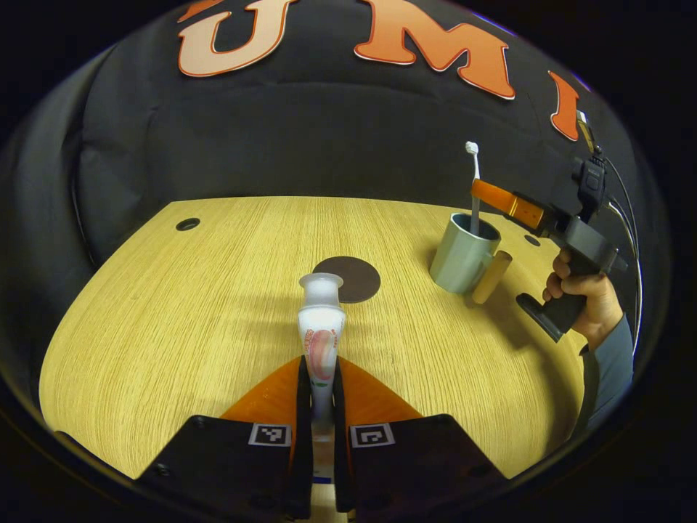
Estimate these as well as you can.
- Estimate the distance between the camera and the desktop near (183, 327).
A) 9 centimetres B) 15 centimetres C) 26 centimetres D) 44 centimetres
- C
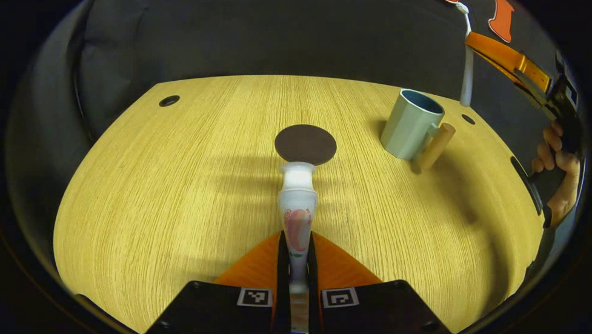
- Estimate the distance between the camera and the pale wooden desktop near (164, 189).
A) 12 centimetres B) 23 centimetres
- B
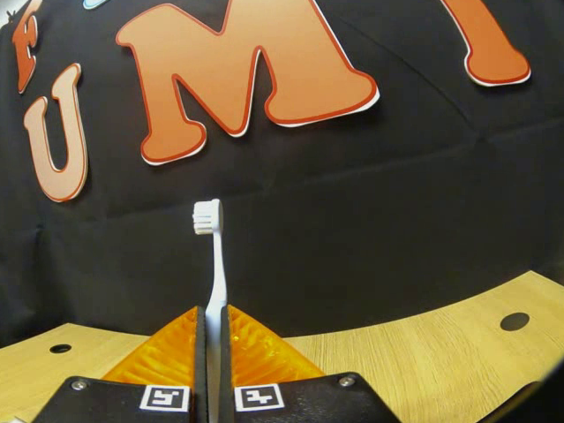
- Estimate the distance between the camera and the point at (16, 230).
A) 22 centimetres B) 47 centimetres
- B
